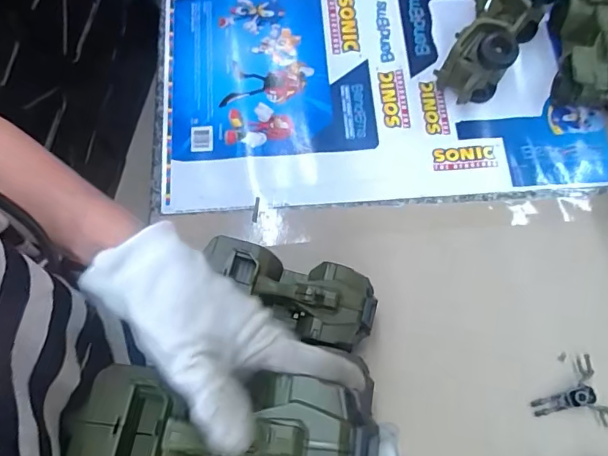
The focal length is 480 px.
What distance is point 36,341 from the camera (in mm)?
258

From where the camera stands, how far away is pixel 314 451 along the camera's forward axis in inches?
10.61

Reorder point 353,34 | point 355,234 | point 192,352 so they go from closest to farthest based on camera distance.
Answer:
point 192,352, point 355,234, point 353,34

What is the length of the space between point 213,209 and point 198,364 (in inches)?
13.13

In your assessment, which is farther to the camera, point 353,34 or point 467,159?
point 353,34

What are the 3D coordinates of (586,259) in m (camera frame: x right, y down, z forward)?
(0.328, 0.037, 0.562)

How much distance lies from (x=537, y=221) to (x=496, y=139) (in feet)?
0.375

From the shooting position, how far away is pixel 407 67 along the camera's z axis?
0.645 meters

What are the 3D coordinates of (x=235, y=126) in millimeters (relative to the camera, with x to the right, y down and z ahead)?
(-87, -128, 615)

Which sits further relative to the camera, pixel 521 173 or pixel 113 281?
pixel 521 173

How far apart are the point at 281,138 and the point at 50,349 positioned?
1.324 ft

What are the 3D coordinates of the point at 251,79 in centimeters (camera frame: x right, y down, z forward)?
(-6.9, -19.3, 63.7)

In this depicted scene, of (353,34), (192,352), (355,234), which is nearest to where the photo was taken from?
(192,352)

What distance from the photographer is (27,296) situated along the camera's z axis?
0.819 ft

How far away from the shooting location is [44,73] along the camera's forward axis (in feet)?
3.303

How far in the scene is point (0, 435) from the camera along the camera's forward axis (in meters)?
0.221

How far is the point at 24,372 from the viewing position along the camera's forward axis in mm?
247

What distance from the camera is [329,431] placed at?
275 mm

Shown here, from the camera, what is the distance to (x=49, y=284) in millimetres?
267

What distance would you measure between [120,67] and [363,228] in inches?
37.48

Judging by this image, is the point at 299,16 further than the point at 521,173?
Yes

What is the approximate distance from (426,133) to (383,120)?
0.187 feet

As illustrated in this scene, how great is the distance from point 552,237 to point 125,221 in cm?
48.2
